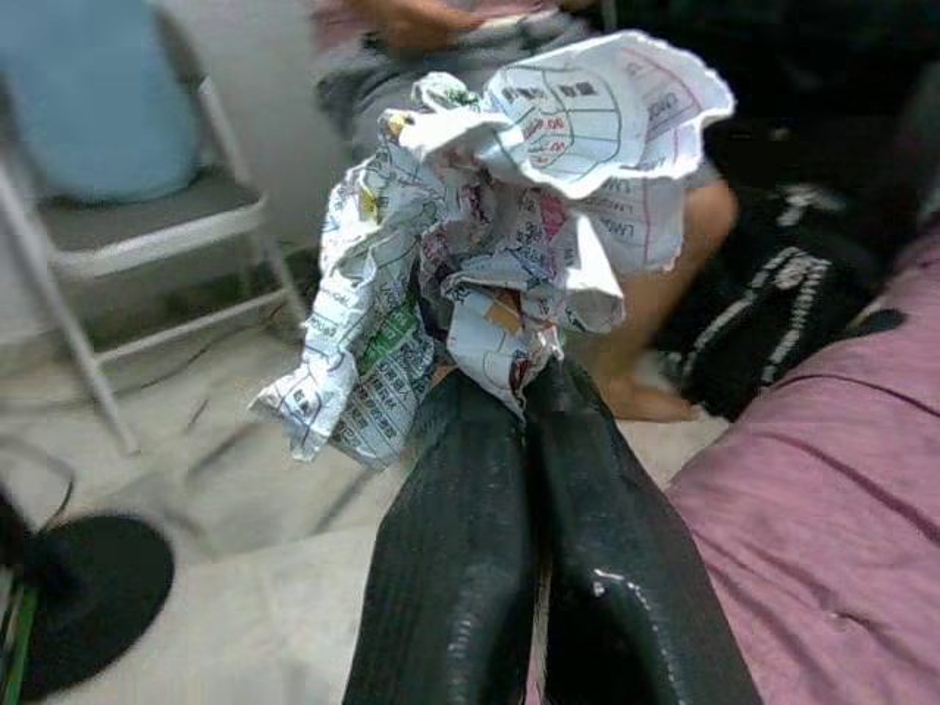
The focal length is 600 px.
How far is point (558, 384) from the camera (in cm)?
7.7
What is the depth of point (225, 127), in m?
1.194
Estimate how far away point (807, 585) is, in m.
0.381
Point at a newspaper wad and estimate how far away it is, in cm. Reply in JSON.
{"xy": [497, 213], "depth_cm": 8.0}
